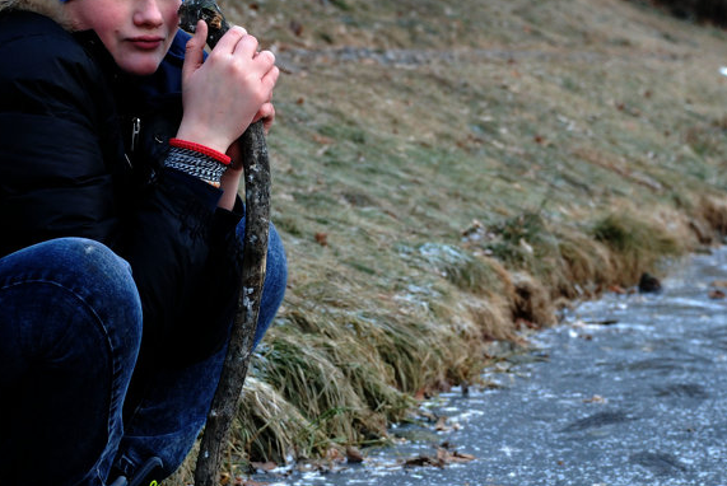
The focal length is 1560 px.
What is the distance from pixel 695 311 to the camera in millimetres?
7554

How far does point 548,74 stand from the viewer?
45.2 feet

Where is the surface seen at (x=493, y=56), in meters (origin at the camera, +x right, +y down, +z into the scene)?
(1.19, -1.71, 14.50)

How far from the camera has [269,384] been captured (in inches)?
194

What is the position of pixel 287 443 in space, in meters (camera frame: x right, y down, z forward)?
(-0.23, 0.61, 4.75)

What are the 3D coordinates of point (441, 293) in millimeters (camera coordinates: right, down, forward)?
(325, 212, 6572)

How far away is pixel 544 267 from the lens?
771 cm

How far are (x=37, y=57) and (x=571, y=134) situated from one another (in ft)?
28.8

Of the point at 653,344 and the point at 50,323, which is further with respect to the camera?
the point at 653,344

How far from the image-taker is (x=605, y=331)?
7.04 meters

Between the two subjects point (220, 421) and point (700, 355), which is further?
point (700, 355)

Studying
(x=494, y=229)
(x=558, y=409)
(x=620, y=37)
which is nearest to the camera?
(x=558, y=409)

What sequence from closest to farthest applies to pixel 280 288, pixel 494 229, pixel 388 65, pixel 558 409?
pixel 280 288
pixel 558 409
pixel 494 229
pixel 388 65

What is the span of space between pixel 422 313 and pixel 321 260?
0.55 metres

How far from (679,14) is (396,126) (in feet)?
41.3

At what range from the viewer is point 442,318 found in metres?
6.24

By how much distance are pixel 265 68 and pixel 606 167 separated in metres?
7.69

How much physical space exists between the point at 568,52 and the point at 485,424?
439 inches

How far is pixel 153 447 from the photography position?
11.0 feet

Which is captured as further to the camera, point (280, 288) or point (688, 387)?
point (688, 387)

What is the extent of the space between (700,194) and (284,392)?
6282 millimetres

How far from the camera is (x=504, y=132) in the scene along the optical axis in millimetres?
10866

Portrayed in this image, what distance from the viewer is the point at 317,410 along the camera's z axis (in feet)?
16.4
